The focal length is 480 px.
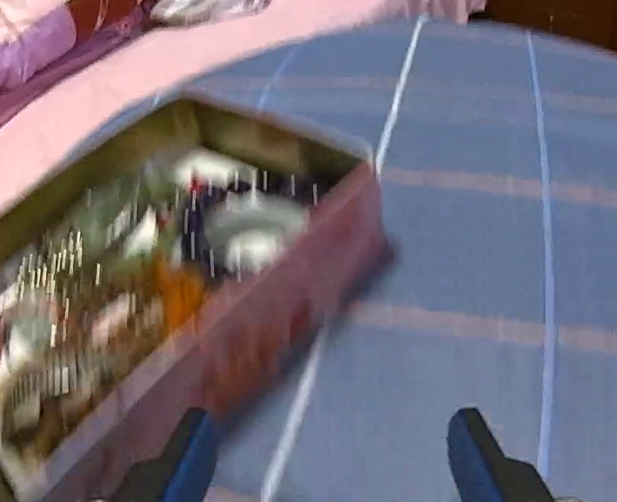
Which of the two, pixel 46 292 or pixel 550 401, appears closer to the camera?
pixel 550 401

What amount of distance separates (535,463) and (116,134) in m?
0.25

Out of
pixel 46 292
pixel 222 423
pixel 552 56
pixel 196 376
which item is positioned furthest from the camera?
pixel 552 56

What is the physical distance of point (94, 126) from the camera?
0.67 m

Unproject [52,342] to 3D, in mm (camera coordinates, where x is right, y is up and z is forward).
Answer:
(-119, -40, 199)

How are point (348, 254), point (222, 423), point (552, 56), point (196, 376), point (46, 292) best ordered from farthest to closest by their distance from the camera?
point (552, 56) → point (46, 292) → point (348, 254) → point (222, 423) → point (196, 376)

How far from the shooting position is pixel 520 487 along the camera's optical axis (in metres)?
0.08

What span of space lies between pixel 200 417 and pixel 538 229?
176mm

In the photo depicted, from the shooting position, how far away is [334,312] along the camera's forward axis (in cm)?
19.9

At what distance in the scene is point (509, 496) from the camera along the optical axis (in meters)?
0.07

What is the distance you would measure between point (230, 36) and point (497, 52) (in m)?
0.63

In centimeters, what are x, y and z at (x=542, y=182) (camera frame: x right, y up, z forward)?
(12.1, 3.8, 22.8)

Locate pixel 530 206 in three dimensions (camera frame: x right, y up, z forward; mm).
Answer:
(109, 24, 219)

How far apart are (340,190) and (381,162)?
0.281 feet

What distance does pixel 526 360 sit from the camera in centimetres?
16.8

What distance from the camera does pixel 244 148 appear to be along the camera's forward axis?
261mm

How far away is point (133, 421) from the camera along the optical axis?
0.444 feet

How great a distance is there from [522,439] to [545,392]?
0.070ft

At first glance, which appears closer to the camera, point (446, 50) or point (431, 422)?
point (431, 422)

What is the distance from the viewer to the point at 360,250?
0.664 ft

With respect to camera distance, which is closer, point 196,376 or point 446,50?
point 196,376

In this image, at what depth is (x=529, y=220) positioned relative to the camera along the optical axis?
0.702ft
